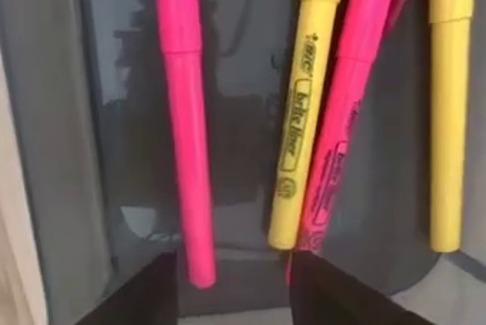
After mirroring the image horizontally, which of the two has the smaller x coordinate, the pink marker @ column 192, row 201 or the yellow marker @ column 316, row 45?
the yellow marker
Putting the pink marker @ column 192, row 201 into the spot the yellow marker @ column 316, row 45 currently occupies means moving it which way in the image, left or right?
right
